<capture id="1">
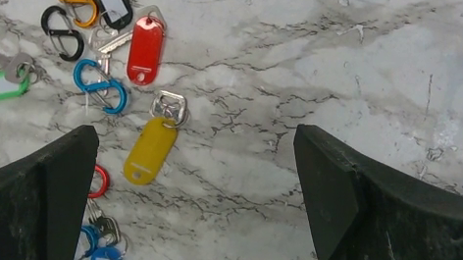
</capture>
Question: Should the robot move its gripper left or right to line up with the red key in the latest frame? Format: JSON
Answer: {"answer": "left"}

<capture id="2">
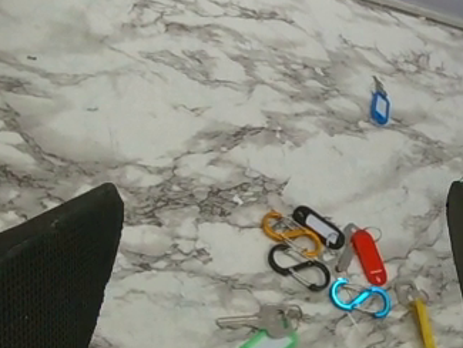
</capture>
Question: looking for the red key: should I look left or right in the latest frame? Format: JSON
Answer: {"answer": "right"}

